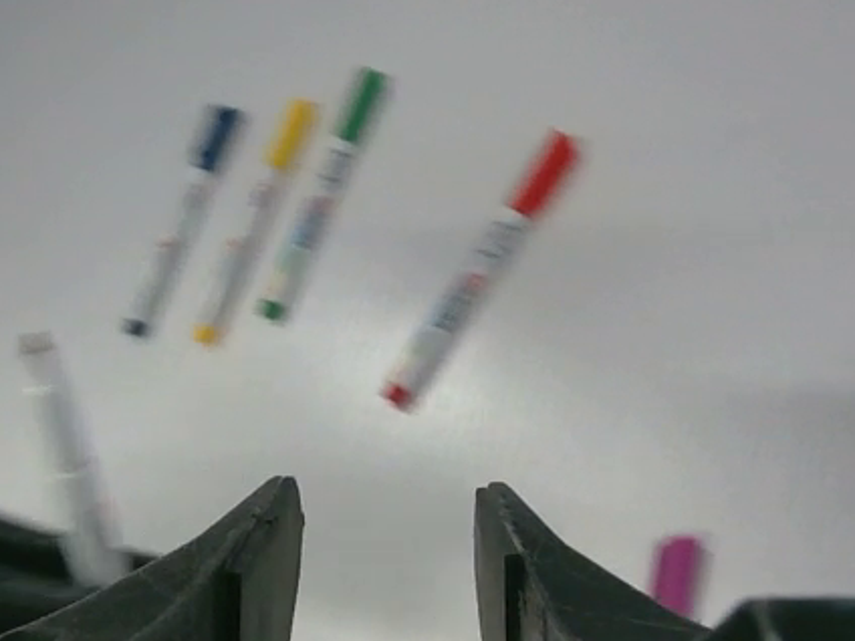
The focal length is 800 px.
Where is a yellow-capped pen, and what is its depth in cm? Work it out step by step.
Position in the image: (289, 144)
Edges: (202, 343), (307, 101)
Span in the image = √((307 - 202)² + (343 - 101)²) = 264 px
True span ≈ 14.4 cm
Depth = focal length · true span / span in the image = 800 · 14.4 / 264 = 43.6 cm
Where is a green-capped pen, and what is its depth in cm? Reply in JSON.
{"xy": [370, 89], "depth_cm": 41.5}
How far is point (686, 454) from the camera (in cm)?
29.3
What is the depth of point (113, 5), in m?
0.53
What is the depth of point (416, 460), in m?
0.34
